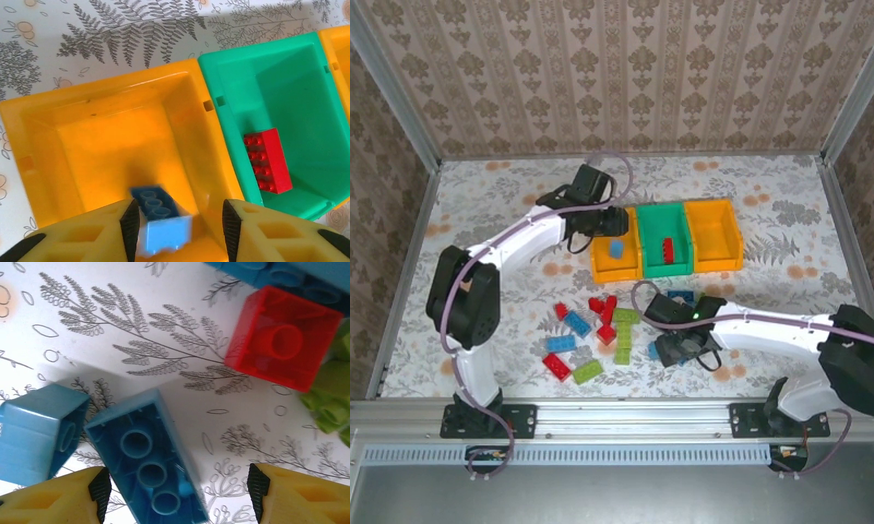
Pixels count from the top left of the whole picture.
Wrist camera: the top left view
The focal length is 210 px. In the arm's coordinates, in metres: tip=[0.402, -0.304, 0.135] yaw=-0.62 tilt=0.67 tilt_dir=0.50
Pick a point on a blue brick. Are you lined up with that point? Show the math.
Blue brick: pixel (156, 205)
Where the gripper would land if lowered vertically: (144, 187)
Error right in the picture: about 0.003 m
Error up in the picture: about -0.010 m
Picture right, in the arm's axes = (cos(yaw), sin(yaw)) = (cos(-0.62), sin(-0.62)) = (0.814, -0.581)
Picture up, in the arm's axes = (-sin(yaw), cos(yaw)) = (0.581, 0.814)
Move = error right * picture right + error up * picture up = 0.003 * (0.814, -0.581) + (-0.010) * (0.581, 0.814) = (-0.003, -0.010) m
Goal = tip + move = (0.402, -0.304) + (-0.003, -0.010) = (0.399, -0.314) m
Distance to move = sqrt((-0.003)^2 + (-0.010)^2) = 0.010 m
Lined up (within 0.02 m)? 0.010 < 0.02, so yes
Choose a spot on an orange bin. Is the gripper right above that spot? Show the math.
Orange bin: pixel (109, 103)
Where the gripper would land if lowered vertically: (144, 187)
Error right in the picture: about -0.031 m
Error up in the picture: about 0.064 m
Picture right, in the arm's axes = (cos(yaw), sin(yaw)) = (cos(-0.62), sin(-0.62)) = (0.814, -0.581)
Picture up, in the arm's axes = (-sin(yaw), cos(yaw)) = (0.581, 0.814)
Move = error right * picture right + error up * picture up = -0.031 * (0.814, -0.581) + 0.064 * (0.581, 0.814) = (0.012, 0.070) m
Goal = tip + move = (0.402, -0.304) + (0.012, 0.070) = (0.414, -0.234) m
Distance to move = sqrt(0.012^2 + 0.070^2) = 0.071 m
Lined up (within 0.02 m)? 0.071 >= 0.02, so no
